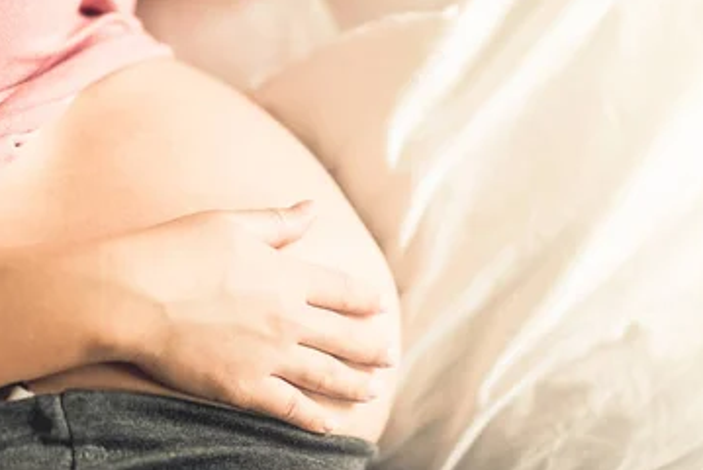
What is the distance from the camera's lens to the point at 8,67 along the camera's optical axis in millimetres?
729

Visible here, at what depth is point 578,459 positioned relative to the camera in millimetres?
730

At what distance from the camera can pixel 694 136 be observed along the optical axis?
74cm

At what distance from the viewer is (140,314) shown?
67cm

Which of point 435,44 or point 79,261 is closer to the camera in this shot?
point 79,261

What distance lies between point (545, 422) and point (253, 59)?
0.38 metres

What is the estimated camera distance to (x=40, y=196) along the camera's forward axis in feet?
2.39

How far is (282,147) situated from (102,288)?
201 millimetres

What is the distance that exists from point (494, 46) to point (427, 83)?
6cm

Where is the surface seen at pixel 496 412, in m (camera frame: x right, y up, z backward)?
(0.10, -0.12, -0.74)

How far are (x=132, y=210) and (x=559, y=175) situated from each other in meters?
0.29

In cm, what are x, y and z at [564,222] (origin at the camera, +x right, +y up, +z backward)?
(15, 1, -75)

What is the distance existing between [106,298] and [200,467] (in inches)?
4.5

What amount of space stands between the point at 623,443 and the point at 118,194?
1.21 feet

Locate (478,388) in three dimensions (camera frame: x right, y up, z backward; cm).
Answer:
(9, -10, -74)

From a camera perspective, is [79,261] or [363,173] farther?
[363,173]

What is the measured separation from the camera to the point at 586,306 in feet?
2.42

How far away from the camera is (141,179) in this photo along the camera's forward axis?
0.73m

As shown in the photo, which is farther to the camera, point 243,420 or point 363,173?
point 363,173

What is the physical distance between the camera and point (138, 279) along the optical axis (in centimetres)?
67

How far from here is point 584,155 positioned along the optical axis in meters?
0.76
